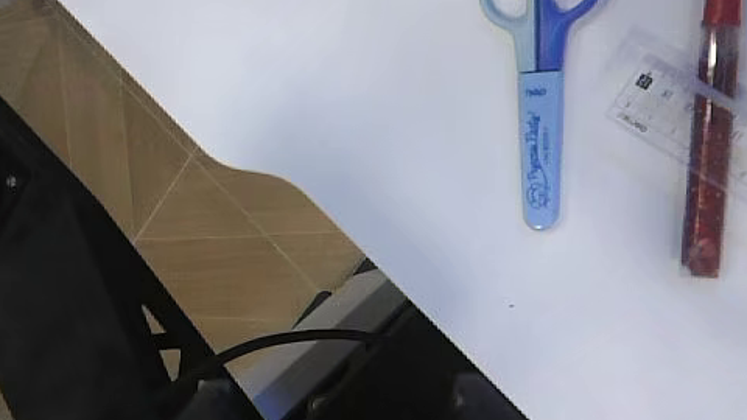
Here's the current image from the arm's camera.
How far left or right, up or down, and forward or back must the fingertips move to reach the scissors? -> The fingertips will meet the scissors after a gripper-frame move of 9.1 centimetres to the right, 1.9 centimetres up and 23.4 centimetres forward.
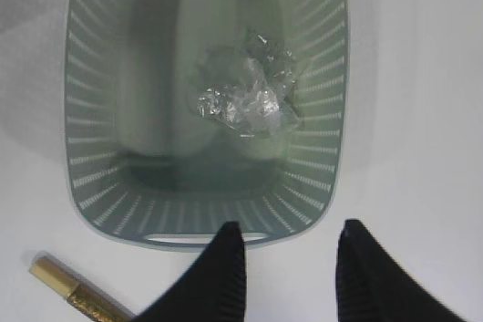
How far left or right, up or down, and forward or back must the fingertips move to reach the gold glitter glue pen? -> The fingertips will meet the gold glitter glue pen after a gripper-frame move of 14.0 centimetres to the left, 15.0 centimetres down and 14.0 centimetres forward.
